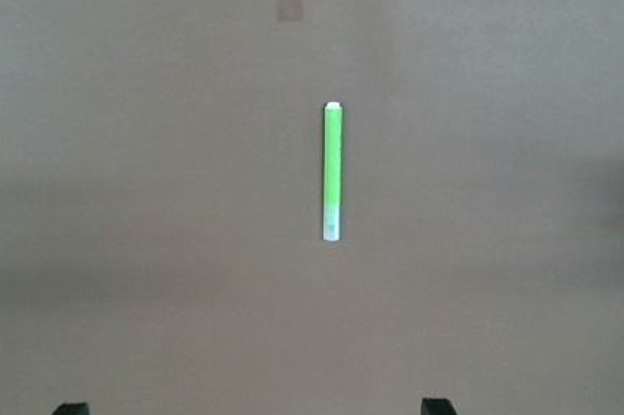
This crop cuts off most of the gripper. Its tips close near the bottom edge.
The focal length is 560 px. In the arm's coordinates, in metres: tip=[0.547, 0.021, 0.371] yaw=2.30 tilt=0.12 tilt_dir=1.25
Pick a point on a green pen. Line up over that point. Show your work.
Green pen: at (332, 111)
Where the gripper would land: (258, 189)
Error right in the image ≈ 0.072 m
Error up in the image ≈ 0.073 m
Image right, in the arm's axes = (cos(yaw), sin(yaw)) = (cos(2.30), sin(2.30)) = (-0.666, 0.746)
Image up, in the arm's axes = (-sin(yaw), cos(yaw)) = (-0.746, -0.666)
Move = error right · image right + error up · image up = 0.072 · (-0.666, 0.746) + 0.073 · (-0.746, -0.666) = (-0.102, 0.005) m
New position = tip + move = (0.547, 0.021) + (-0.102, 0.005) = (0.445, 0.026) m
Distance to move = √((-0.102)² + 0.005²) = 0.102 m
Already lined up (within 0.02 m)? 0.102 ≥ 0.02, so no
